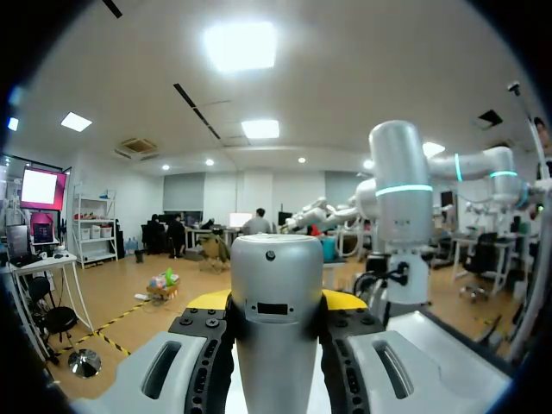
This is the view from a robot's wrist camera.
**The upright silver cylindrical probe at (276,276) to pixel (222,265), how far? (in centimeters) Use a full sentence.**
The distance from the upright silver cylindrical probe at (276,276) to pixel (222,265) is 406 cm.

**Pixel (147,227) to pixel (312,128), how far? (in centimeters) Use a full sentence.**
The distance from pixel (147,227) to pixel (312,128) is 481 cm.

**Pixel (261,181) to pixel (245,220), how far? (in centimeters) Use a full sentence.**
The distance from pixel (261,181) to pixel (245,220) is 114 cm.

**Pixel (202,278) to pixel (254,195), how far? (in centimeters) Use a full sentence.**
The distance from pixel (202,278) to pixel (254,195) is 265 cm.

**Please report the distance between the lens and the upright silver cylindrical probe at (276,276). (in centimeters) Use a full sentence.**
The camera sees the upright silver cylindrical probe at (276,276) at a depth of 7 cm.

